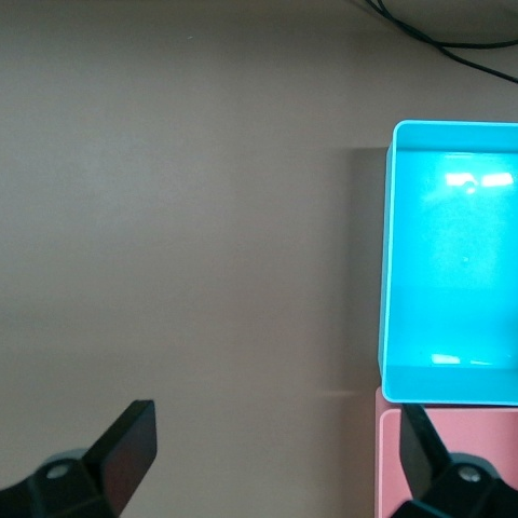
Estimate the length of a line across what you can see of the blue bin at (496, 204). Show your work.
Physical size ≈ 32.3 cm
Edge pixels: (488, 404), (501, 123)
Size in pixels = sqrt((501 - 488)^2 + (404 - 123)^2) = 281 px
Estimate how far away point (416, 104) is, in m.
0.556
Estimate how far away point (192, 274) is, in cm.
57.8
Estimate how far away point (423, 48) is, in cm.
55.1
